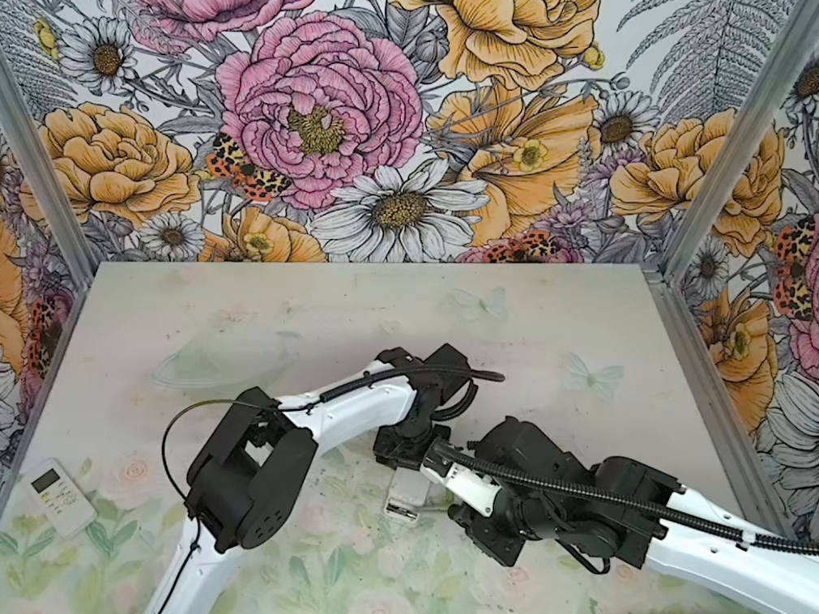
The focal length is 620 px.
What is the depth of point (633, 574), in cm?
85.7
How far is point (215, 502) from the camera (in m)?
0.577
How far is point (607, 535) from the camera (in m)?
0.518
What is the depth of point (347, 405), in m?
0.633
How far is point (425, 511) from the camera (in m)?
0.903
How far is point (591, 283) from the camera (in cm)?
123.9
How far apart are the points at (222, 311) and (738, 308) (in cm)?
92.8
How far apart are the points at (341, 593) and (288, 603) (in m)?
0.073
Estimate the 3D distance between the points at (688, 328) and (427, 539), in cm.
70.5
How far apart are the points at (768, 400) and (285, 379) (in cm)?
80.0
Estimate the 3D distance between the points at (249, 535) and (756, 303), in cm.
93.3
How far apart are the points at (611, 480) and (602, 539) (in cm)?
5.2
